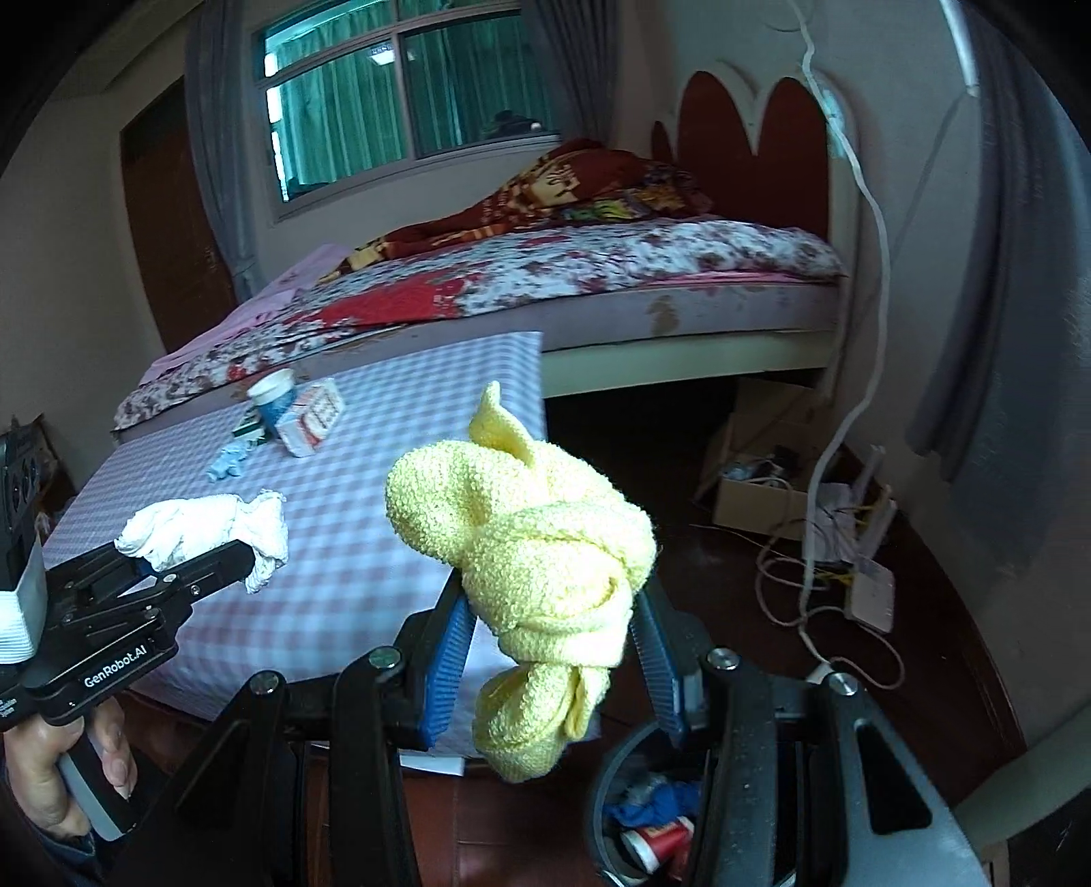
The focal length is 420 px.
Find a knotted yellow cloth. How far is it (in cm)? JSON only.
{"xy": [539, 566], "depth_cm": 8.9}
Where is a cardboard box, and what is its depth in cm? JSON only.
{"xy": [757, 491], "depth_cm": 75.2}
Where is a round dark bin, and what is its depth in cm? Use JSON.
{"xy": [614, 771], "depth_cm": 31.0}
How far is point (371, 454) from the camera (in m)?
0.419
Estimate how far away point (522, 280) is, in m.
0.681
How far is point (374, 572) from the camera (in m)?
0.285
